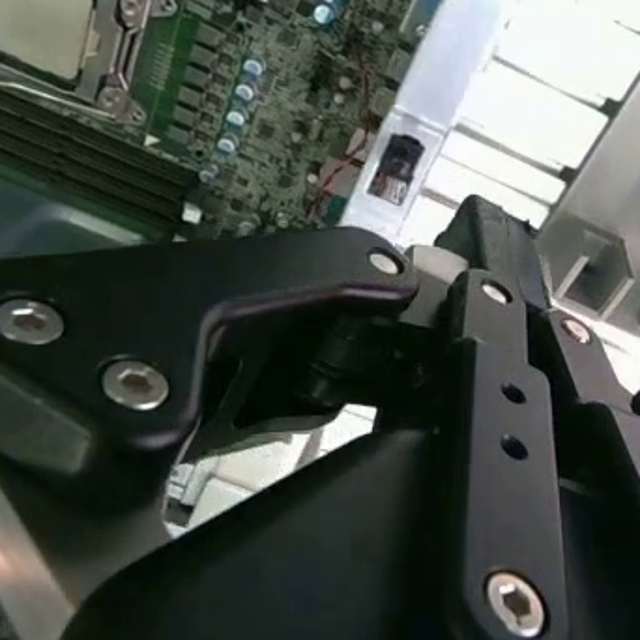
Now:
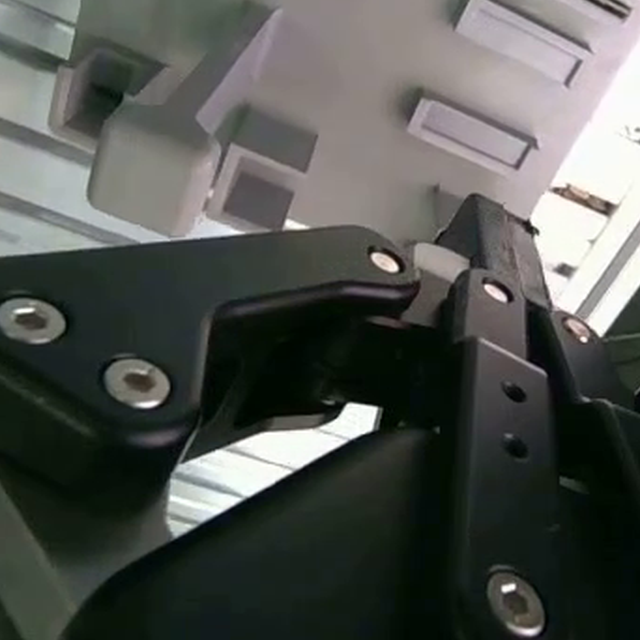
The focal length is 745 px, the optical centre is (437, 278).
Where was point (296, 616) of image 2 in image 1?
on the gripper
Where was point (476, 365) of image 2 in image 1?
on the gripper
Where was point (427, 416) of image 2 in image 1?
on the gripper
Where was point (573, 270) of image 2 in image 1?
out of view
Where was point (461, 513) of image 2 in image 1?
on the gripper
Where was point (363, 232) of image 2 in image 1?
on the gripper
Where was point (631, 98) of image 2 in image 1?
out of view
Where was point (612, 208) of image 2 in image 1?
out of view
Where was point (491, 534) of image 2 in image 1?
on the gripper
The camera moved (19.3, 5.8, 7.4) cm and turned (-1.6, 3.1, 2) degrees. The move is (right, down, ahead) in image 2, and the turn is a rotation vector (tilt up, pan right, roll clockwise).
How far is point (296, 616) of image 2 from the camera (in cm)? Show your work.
In image 1: it moves with the camera, so can't triangulate
Depth ≈ 6.3 cm
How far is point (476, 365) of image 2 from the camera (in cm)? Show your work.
In image 1: it moves with the camera, so can't triangulate
Depth ≈ 9.7 cm
